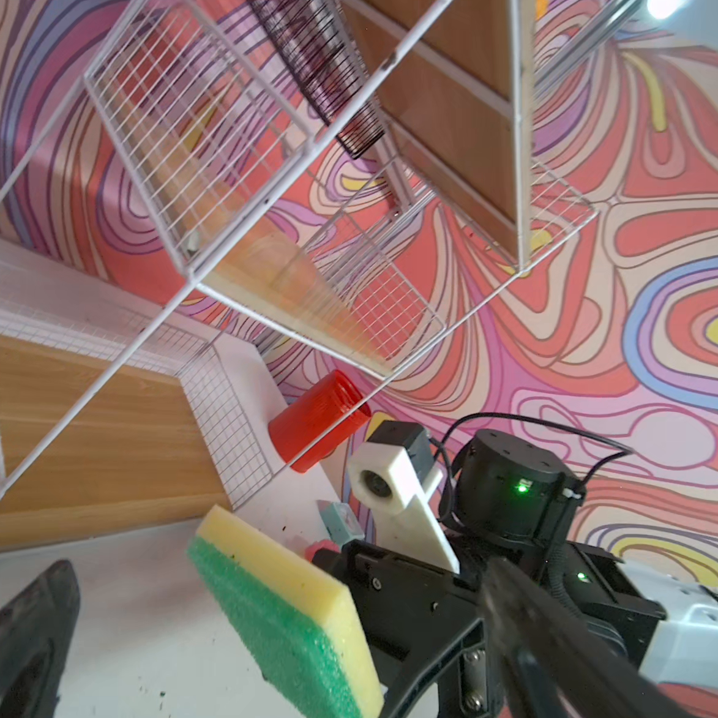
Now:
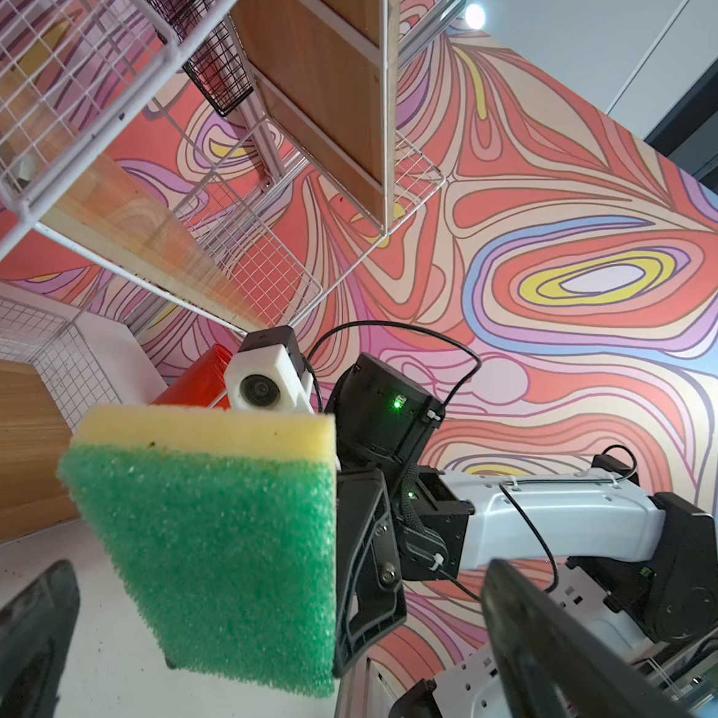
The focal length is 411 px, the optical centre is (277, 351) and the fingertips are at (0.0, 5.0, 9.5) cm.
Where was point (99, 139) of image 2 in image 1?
[249, 219]
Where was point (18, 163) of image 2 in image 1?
[188, 237]
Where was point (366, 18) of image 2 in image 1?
[498, 75]
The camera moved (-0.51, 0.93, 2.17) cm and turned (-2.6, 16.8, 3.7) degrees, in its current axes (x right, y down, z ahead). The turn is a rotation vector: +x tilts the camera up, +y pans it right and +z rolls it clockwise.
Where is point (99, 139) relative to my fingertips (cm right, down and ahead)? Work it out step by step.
Match in image 1: (249, 219)
Lens distortion: small
With the camera's turn undone = (249, 219) rotated by (2.6, -16.8, -3.7) degrees = (110, 194)
Disparity in y = 194 − 139 = 55 px
Pixels from centre = 194 − 351 = -157 px
Depth = (focal length × move down − pixels from centre × move ahead) / disparity = (411 × 0.93 − (-157) × 2.17) / 55 = (382.23 − (-340.69)) / 55 = 722.92 / 55 = 13.1 cm
Right of the camera ≈ -5.7 cm
Down from the camera ≈ -6.3 cm
Offset = (right, down, depth) − fingertips = (-5.7, -6.3, 13.1) − (0.0, 5.0, 9.5) = (-5.7, -11.3, 3.6) cm
If I closed now, would that point be between the fingertips? no
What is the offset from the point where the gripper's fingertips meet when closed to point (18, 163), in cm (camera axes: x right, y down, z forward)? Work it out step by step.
Match in image 1: (188, 237)
Lens distortion: small
With the camera's turn undone = (188, 237) rotated by (2.6, -16.8, -3.7) degrees = (37, 212)
Disparity in y = 212 − 163 = 49 px
Pixels from centre = 212 − 351 = -139 px
Depth = (focal length × move down − pixels from centre × move ahead) / disparity = (411 × 0.93 − (-139) × 2.17) / 49 = (382.23 − (-301.63)) / 49 = 683.86 / 49 = 14.0 cm
Right of the camera ≈ -8.9 cm
Down from the camera ≈ -6.0 cm
Offset = (right, down, depth) − fingertips = (-8.9, -6.0, 14.0) − (0.0, 5.0, 9.5) = (-8.9, -11.0, 4.5) cm
If I closed now, would that point be between the fingertips? no
